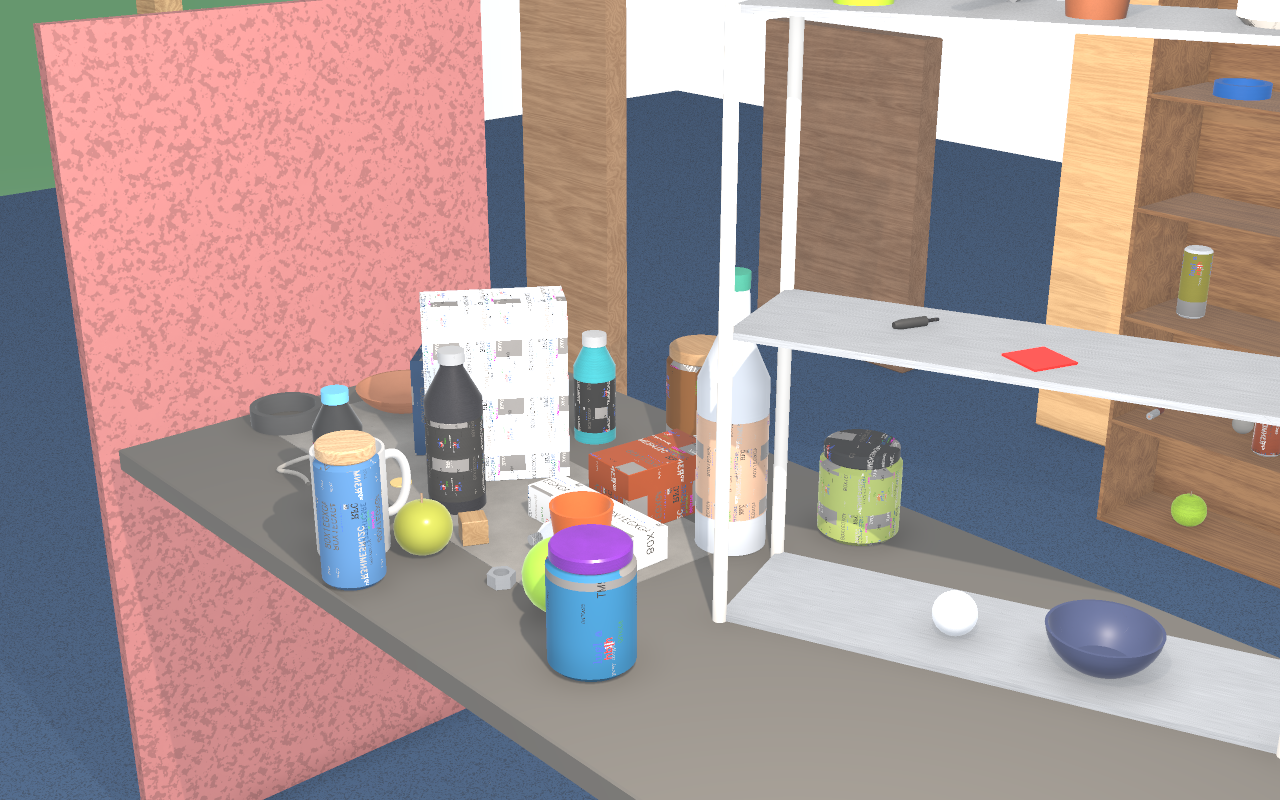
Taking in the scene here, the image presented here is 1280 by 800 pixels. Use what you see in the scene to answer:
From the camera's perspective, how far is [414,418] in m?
1.846

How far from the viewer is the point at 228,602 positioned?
2.098 meters

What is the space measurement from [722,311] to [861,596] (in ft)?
1.132

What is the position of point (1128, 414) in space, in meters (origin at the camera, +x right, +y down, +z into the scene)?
(0.975, 0.029, 3.053)

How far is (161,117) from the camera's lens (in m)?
1.846

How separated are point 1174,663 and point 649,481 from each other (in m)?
0.563

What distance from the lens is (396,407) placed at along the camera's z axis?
6.419ft

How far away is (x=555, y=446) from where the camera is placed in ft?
5.870

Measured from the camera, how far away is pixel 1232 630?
2694 mm

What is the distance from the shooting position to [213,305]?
1961 mm

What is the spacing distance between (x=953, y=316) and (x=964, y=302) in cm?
313.6

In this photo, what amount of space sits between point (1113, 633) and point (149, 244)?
1210 mm

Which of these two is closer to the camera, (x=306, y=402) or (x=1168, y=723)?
(x=1168, y=723)

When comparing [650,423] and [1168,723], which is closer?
[1168,723]

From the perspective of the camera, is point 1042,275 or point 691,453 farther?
point 1042,275

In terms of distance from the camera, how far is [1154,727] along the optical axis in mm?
1316

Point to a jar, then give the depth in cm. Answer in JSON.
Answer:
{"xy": [859, 487], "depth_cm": 160.8}

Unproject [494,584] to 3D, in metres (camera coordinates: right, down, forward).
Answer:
(-0.147, 0.186, 1.544)
